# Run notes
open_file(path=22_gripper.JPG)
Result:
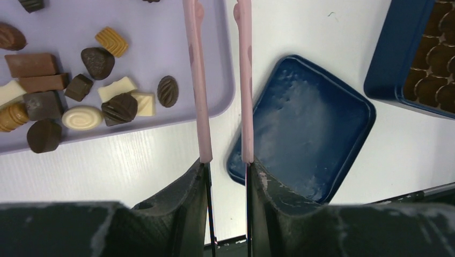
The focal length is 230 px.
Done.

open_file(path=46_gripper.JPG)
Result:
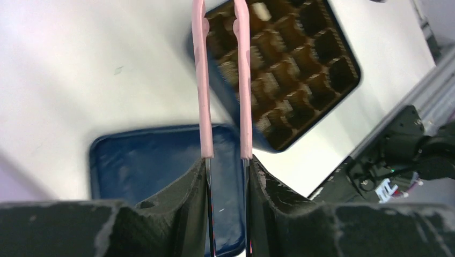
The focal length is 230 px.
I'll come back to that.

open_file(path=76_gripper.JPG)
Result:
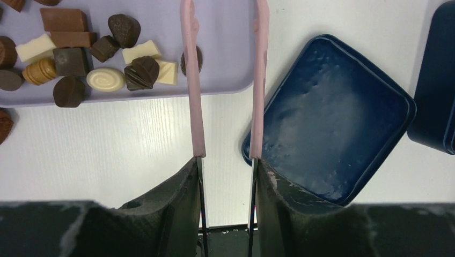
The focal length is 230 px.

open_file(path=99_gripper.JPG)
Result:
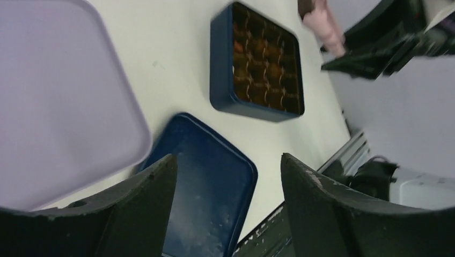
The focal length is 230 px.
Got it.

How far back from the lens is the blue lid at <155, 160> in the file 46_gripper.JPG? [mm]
285 mm
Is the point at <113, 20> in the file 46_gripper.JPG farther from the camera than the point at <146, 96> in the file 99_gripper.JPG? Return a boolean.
false
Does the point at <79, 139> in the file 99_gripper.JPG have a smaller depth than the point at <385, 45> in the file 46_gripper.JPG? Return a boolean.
true
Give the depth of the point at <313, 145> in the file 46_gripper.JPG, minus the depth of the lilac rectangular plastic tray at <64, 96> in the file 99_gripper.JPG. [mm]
112 mm
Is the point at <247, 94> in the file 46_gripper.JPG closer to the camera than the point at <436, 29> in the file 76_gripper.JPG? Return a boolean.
true
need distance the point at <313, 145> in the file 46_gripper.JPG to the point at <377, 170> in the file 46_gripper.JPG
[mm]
143 mm
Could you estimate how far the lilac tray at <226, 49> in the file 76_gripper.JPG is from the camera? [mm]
267 mm
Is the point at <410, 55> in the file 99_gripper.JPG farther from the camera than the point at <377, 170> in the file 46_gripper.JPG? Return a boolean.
false
